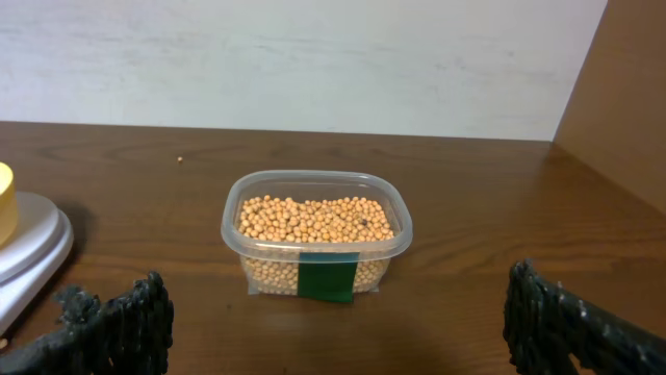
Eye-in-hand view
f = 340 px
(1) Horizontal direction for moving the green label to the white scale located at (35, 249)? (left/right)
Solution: left
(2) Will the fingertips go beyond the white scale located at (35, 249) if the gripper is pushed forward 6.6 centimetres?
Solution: No.
